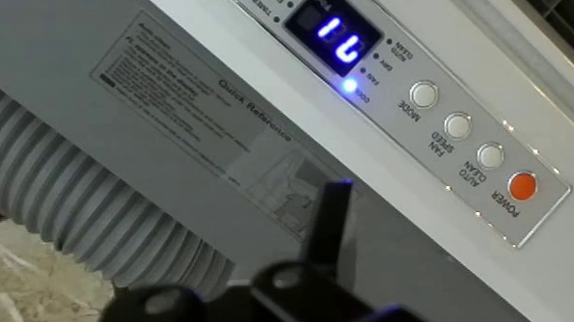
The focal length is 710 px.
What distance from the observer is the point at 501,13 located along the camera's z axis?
0.359 meters

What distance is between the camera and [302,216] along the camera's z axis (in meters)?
0.423

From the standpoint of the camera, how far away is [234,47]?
1.165 feet

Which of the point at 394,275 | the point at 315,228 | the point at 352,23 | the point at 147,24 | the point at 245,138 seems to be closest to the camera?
the point at 315,228

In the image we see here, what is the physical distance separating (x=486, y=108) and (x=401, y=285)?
0.129 m

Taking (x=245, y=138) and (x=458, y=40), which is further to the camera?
(x=245, y=138)

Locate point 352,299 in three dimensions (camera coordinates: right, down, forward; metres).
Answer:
(0.010, 0.021, 0.110)

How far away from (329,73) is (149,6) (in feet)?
0.317

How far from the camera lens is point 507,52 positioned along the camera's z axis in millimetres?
359

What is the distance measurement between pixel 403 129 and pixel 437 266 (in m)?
0.095

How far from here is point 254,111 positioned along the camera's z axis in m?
0.389

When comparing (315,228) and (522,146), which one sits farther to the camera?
(522,146)

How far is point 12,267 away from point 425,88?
51.8 cm

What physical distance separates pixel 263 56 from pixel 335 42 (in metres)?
0.036

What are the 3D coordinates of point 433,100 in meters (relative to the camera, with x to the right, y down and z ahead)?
(0.076, -0.031, 0.360)

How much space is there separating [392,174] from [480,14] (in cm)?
9.6

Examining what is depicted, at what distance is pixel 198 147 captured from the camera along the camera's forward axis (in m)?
0.415

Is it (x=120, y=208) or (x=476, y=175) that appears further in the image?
(x=120, y=208)

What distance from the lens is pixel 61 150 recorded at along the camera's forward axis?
0.613 m

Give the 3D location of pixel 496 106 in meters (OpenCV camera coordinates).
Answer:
(0.111, -0.029, 0.363)

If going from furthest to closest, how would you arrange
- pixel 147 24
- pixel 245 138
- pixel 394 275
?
pixel 394 275, pixel 245 138, pixel 147 24

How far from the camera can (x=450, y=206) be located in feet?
1.235

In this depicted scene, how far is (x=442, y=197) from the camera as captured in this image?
1.231 ft
